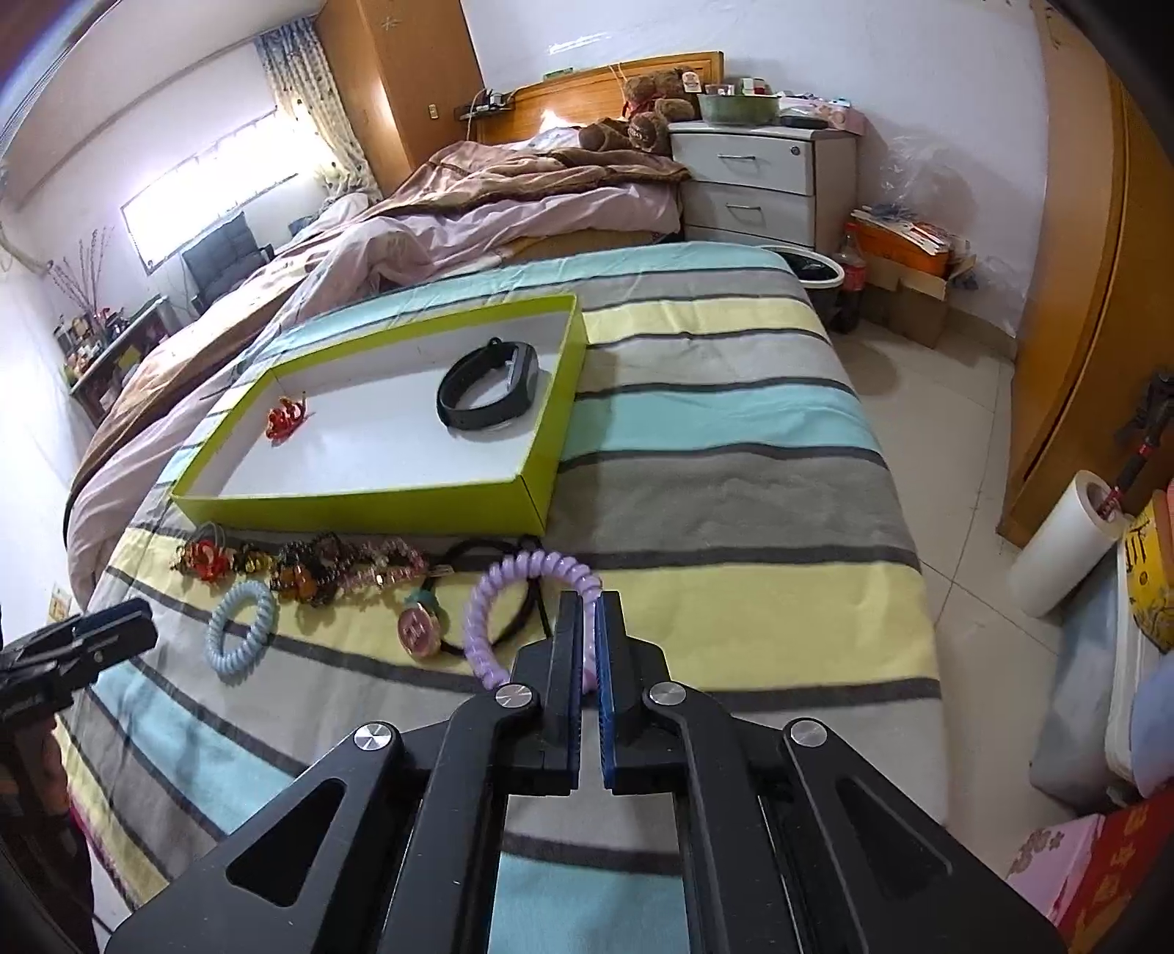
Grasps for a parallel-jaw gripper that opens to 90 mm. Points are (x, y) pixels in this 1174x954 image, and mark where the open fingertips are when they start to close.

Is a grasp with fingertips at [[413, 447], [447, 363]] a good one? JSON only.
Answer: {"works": false, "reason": "misses"}

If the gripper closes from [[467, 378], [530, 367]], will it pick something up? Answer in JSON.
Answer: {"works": false, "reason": "too_narrow"}

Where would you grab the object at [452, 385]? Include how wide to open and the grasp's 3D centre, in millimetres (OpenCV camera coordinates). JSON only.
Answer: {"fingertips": [[429, 430], [543, 355]], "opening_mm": 80, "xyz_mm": [-53, -57, 245]}

